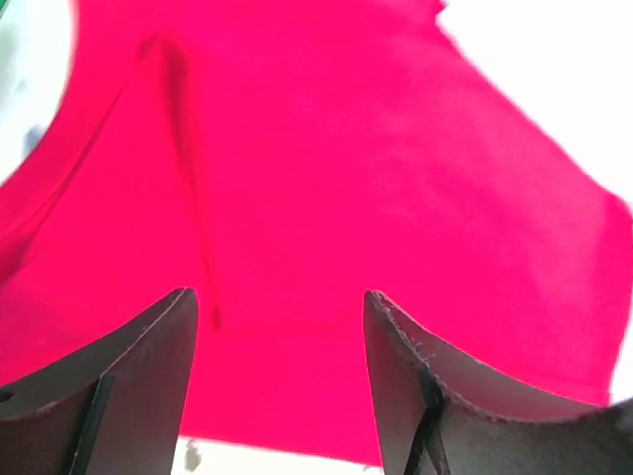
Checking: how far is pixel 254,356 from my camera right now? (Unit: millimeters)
Around 316 millimetres.

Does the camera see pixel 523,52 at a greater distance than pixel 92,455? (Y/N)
Y.

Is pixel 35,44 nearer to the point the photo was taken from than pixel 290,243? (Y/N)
Y.

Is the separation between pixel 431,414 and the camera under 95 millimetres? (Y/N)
Y.

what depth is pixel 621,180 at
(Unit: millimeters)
Around 605 millimetres.

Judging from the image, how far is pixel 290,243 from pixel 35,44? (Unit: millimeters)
Around 187 millimetres.

